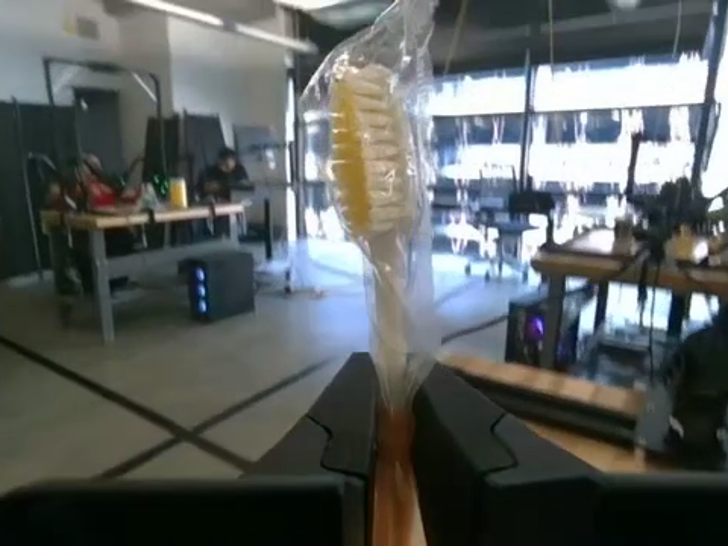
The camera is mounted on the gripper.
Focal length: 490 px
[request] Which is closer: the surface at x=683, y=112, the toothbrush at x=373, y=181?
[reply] The toothbrush at x=373, y=181 is in front.
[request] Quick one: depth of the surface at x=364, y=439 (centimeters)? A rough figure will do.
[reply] I'd say 7 cm.
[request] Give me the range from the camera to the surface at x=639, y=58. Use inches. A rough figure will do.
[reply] Depth: 160 in.
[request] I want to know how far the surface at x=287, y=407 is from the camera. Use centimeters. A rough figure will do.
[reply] 254 cm or so.
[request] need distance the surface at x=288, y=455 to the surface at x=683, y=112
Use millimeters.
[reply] Close to 4766 mm.
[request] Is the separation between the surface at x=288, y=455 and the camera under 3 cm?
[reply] No
